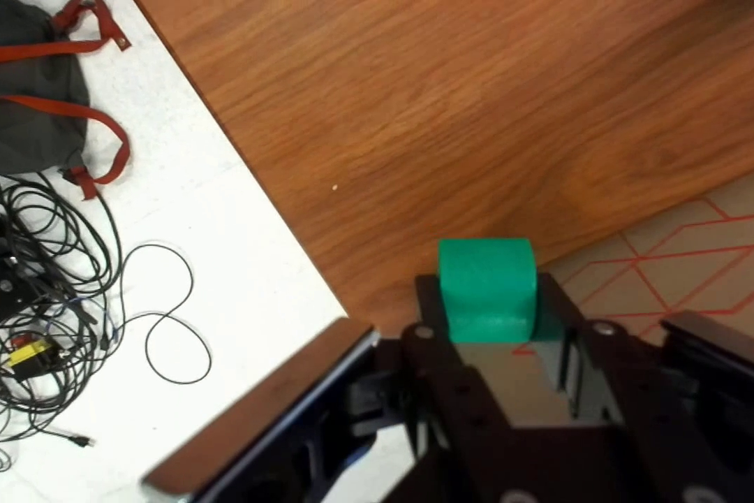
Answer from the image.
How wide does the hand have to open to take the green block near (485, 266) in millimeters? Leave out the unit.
29
